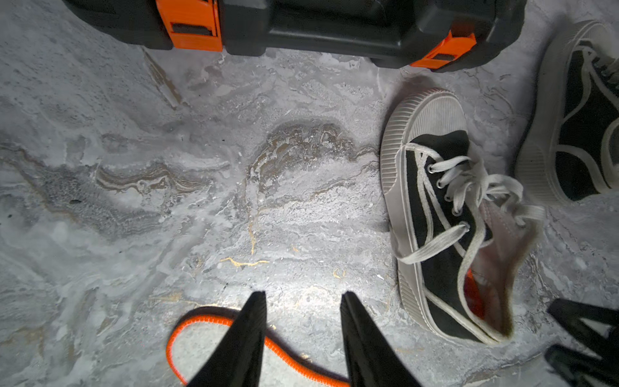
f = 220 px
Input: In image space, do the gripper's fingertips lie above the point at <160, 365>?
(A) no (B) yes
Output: (B)
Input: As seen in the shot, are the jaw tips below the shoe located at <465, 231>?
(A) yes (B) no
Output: (A)
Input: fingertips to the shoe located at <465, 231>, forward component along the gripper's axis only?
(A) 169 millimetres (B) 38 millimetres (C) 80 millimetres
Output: (C)
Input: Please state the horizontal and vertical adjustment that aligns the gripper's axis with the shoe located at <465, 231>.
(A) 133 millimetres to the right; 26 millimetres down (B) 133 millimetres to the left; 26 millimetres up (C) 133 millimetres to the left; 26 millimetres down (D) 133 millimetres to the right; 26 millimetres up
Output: (A)
